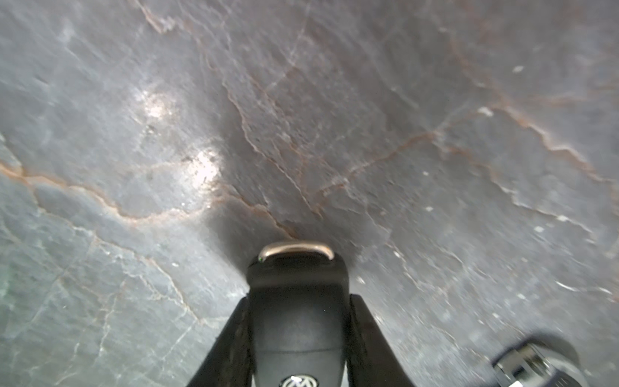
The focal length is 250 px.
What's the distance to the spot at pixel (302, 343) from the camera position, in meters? It's about 0.085 m away.
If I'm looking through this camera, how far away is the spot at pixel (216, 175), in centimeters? About 8.4 cm from the camera.
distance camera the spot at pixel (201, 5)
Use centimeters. 6.3 cm from the camera.
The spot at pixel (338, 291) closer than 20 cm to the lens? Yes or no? Yes.
